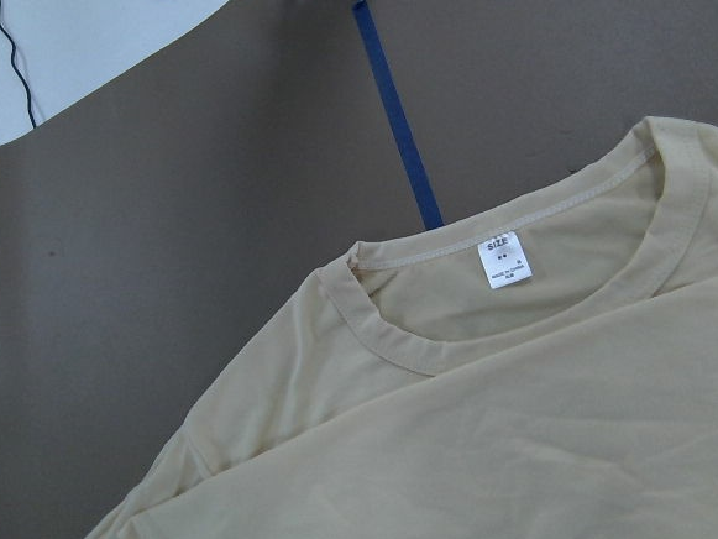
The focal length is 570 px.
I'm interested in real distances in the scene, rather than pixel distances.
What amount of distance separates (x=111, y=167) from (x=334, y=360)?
0.238 meters

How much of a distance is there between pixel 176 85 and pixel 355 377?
25.5 cm

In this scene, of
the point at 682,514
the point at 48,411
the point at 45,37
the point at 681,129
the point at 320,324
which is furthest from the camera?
the point at 45,37

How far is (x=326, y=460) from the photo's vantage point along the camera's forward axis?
30.2cm

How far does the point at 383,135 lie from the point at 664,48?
0.150 meters

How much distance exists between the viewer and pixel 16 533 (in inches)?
15.21

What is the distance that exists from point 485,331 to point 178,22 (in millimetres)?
479

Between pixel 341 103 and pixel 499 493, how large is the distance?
0.778 ft

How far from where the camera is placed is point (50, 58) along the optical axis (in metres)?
0.656

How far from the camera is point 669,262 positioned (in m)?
0.258

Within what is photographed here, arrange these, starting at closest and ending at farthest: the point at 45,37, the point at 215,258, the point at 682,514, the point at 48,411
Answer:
the point at 682,514 → the point at 215,258 → the point at 48,411 → the point at 45,37

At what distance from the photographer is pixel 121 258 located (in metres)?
0.401

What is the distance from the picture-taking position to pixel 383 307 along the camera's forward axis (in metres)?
0.311

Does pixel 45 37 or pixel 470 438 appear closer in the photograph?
pixel 470 438

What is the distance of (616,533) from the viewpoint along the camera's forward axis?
9.58 inches

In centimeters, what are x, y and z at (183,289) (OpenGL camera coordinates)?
(-11.5, -1.3, -37.3)

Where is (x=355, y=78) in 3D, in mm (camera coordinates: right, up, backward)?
(-2, 118, -353)

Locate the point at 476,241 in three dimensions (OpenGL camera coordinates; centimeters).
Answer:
(6.1, 1.4, -29.7)

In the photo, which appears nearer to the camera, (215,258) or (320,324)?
(320,324)

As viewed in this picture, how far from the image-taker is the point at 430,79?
1.089 feet

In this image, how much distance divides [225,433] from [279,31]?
0.858ft

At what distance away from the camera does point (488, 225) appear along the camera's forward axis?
296mm

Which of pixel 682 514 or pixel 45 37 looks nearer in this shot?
pixel 682 514
